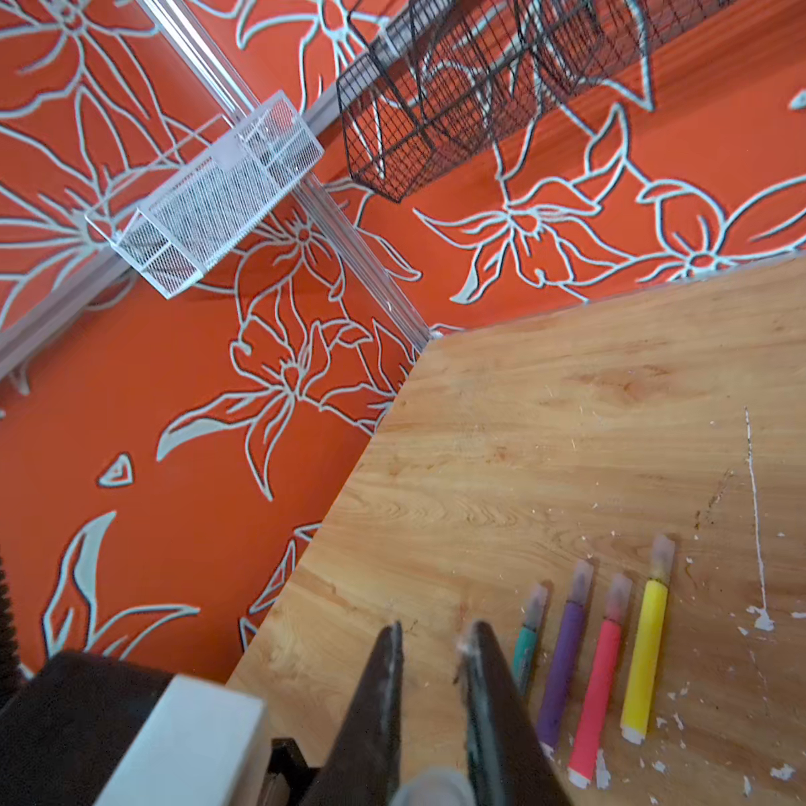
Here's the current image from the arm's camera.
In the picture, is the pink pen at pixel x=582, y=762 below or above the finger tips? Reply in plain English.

In the picture, the pink pen at pixel x=582, y=762 is below the finger tips.

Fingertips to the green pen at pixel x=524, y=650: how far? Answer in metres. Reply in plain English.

Straight-line range from the fingertips to the green pen at pixel x=524, y=650: 0.318 m.

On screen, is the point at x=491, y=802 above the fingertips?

No.

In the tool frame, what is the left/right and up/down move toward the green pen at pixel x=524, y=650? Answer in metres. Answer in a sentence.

It's 0.075 m right and 0.255 m down in the gripper's frame.

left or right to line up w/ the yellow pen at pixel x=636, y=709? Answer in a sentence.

The yellow pen at pixel x=636, y=709 is positioned to the gripper's right.

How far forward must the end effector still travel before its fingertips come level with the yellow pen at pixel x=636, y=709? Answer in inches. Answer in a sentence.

The remaining forward travel before the fingers are even with the yellow pen at pixel x=636, y=709 is 4.5 in.

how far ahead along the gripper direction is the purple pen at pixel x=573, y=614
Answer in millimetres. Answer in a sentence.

To be level with the purple pen at pixel x=573, y=614, the gripper must still advance 185 mm.

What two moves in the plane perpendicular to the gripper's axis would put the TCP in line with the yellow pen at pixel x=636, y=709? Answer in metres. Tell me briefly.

Move the gripper 0.135 m right and 0.222 m down.

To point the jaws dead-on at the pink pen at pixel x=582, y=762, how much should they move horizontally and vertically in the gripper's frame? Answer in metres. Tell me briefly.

It's 0.099 m right and 0.250 m down.

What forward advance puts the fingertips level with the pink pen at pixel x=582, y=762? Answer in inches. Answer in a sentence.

Projected onto the approach axis, the distance from the fingertips to the pink pen at pixel x=582, y=762 comes to 3.9 in.

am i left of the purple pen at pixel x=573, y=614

yes

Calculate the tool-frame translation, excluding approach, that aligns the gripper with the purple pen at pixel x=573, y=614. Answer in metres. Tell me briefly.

Shift 0.114 m right and 0.226 m down.

